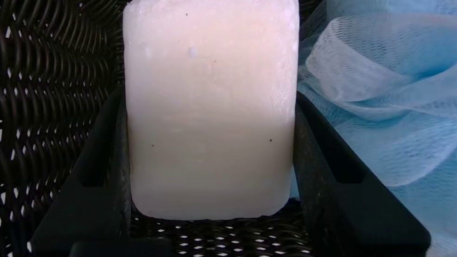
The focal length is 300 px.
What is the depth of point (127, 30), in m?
0.107
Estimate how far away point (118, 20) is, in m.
0.185
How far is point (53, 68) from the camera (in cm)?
14.2
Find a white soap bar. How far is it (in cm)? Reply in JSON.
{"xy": [211, 99], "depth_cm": 10.5}
